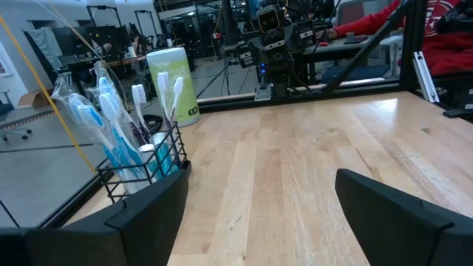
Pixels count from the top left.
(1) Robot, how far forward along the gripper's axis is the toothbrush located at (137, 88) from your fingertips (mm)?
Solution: Close to 254 mm.
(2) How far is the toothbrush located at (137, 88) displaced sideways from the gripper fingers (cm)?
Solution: For the toothbrush located at (137, 88): 15.9 cm to the left.
